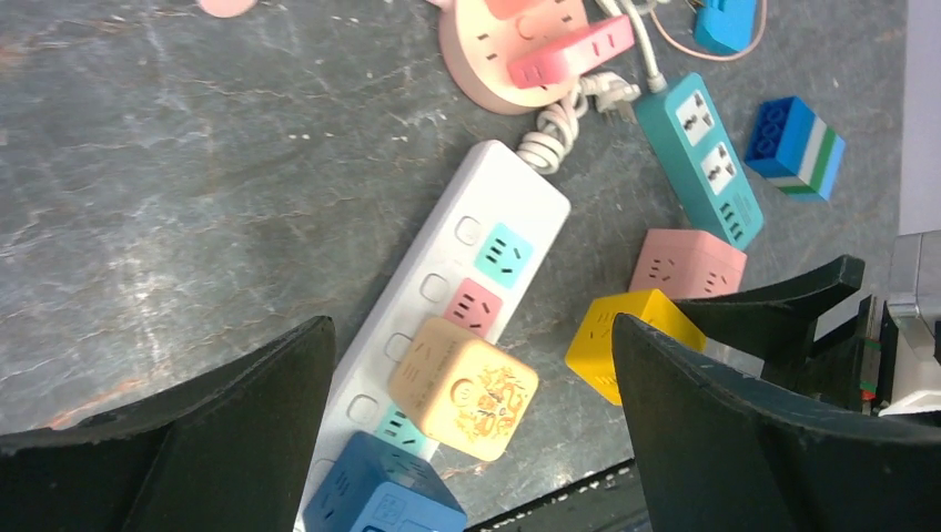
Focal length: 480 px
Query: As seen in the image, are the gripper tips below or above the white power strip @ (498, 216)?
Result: below
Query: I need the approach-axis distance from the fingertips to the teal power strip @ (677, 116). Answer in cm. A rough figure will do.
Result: 25
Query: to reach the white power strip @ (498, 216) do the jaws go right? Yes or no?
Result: yes
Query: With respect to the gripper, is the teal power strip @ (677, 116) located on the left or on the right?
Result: right
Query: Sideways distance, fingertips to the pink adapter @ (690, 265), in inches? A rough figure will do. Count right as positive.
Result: +6
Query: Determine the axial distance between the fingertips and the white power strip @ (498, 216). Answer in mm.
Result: 142
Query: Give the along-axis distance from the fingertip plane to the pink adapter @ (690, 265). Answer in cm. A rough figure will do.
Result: 15
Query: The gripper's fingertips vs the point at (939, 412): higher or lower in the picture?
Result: higher
